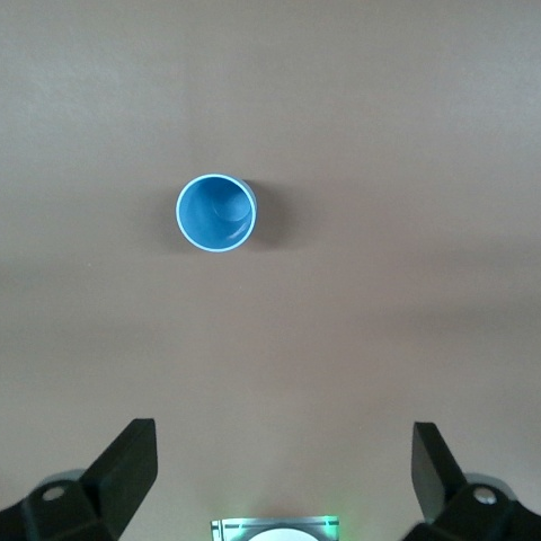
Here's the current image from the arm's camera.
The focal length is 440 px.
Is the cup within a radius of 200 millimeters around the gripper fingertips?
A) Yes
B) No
B)

